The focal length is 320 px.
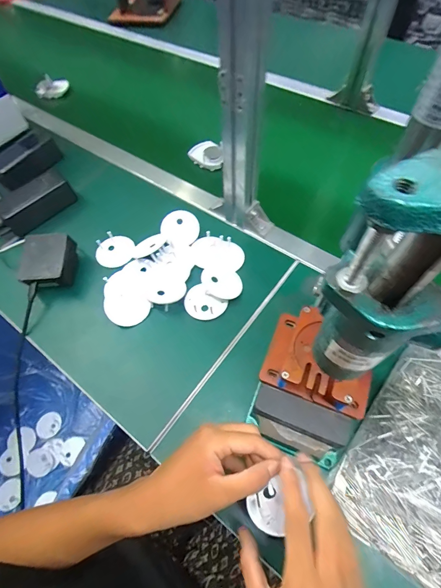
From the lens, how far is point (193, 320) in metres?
0.460

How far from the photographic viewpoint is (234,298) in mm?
468

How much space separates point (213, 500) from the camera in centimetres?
27.6

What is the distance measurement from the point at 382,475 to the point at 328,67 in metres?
1.900

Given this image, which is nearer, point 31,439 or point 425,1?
point 31,439

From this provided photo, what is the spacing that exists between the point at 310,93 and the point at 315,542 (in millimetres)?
776

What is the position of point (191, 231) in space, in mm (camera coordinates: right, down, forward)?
(-47, -102, 521)

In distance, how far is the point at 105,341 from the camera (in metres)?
0.455

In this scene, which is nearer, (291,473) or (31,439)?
(291,473)

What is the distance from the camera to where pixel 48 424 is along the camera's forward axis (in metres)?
0.797

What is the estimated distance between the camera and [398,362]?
399mm

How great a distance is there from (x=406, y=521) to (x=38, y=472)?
768 millimetres

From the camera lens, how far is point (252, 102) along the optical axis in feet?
1.220

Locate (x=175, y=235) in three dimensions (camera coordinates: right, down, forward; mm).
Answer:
(-74, -96, 523)

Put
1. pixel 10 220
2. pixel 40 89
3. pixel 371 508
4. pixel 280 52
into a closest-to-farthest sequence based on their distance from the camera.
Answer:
pixel 371 508, pixel 10 220, pixel 40 89, pixel 280 52

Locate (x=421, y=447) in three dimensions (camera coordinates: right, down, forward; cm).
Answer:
(21.4, 16.3, 33.8)

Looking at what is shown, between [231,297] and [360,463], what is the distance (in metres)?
0.258

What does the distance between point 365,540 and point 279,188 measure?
2.446 feet

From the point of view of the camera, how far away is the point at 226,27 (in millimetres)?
313

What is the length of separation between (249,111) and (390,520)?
1.550 feet

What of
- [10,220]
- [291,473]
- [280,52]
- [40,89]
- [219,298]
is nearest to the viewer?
[291,473]

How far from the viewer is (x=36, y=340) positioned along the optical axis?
467 millimetres

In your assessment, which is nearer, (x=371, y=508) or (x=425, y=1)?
(x=371, y=508)
